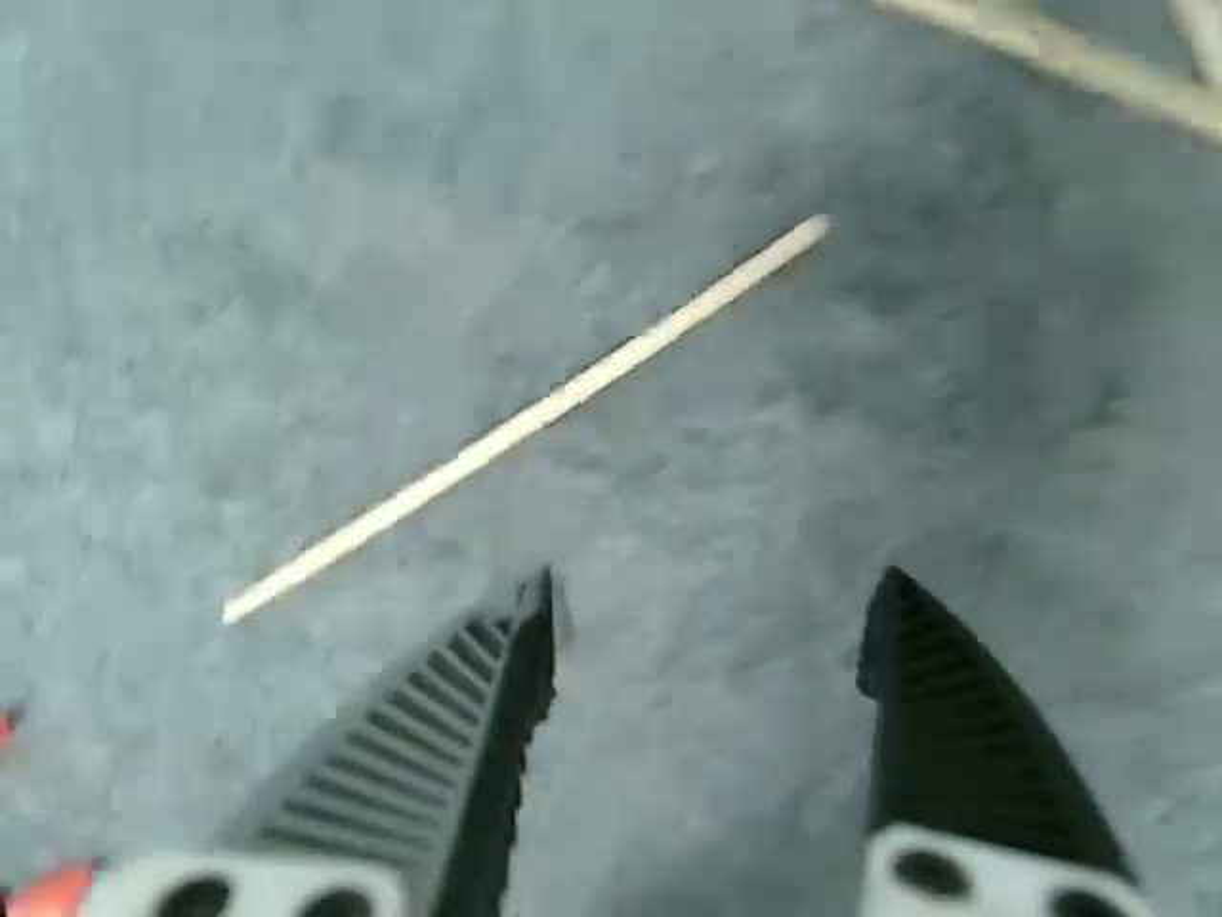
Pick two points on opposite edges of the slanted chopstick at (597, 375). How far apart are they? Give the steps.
Physical size ≈ 19.8 cm
Endpoints: (224, 621), (830, 222)
Size in pixels = √((830 - 224)² + (621 - 222)²) = 726 px
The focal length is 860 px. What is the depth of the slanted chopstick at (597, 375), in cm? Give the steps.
Distance = focal length × physical size / size in pixels = 860 × 19.8 / 726 = 23.5 cm
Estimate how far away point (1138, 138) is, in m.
0.217
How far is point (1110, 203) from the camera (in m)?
0.220
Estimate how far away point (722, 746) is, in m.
0.256
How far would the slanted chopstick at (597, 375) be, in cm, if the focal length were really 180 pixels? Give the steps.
Distance = focal length × physical size / size in pixels = 180 × 19.8 / 726 = 4.9 cm
